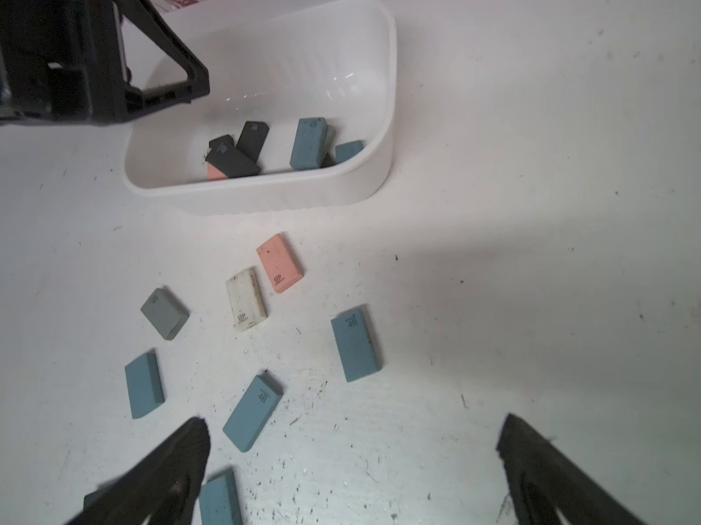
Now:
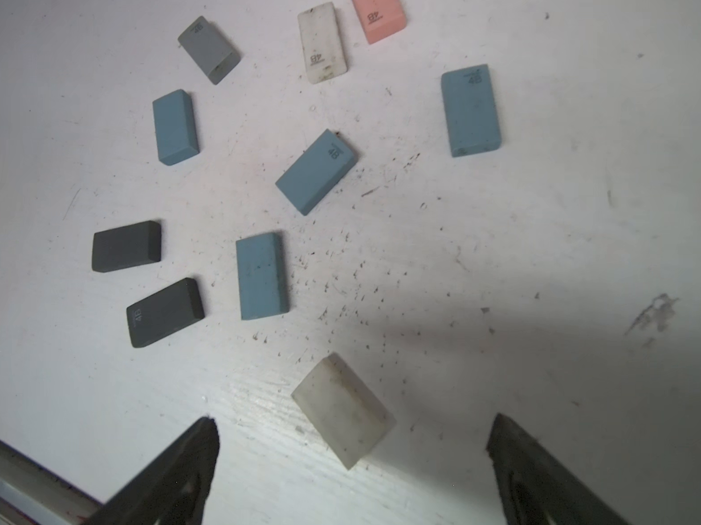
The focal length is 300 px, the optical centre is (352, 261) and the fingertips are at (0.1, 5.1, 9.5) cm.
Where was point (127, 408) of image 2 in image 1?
out of view
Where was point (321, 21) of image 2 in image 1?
[242, 285]
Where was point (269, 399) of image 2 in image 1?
out of view
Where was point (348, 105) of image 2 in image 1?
[271, 345]
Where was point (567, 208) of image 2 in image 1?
[436, 414]
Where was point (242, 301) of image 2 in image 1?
out of view
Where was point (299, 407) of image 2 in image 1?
out of view
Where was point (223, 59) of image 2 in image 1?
[175, 324]
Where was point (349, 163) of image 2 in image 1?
[276, 402]
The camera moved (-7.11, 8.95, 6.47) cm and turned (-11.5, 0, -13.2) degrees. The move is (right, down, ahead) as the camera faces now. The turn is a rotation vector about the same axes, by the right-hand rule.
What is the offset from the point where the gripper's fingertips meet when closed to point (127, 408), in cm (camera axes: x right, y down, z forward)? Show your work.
In image 1: out of view, so can't triangulate
Estimated depth ~ 18.3 cm
Right of the camera ~ -13.8 cm
Down from the camera ~ 8.4 cm
Offset = (right, down, depth) - fingertips = (-13.8, 8.4, 18.3) - (0.1, 5.1, 9.5) = (-13.9, 3.3, 8.8) cm
Between the fingers? no
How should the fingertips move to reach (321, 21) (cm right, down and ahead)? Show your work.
In image 1: (242, 285)
Lens distortion: small, but non-square pixels can throw off triangulation
Estimated depth ~ 19.2 cm
Right of the camera ~ -2.0 cm
Down from the camera ~ -14.4 cm
Offset = (right, down, depth) - fingertips = (-2.0, -14.4, 19.2) - (0.1, 5.1, 9.5) = (-2.1, -19.5, 9.7) cm
Between the fingers? no
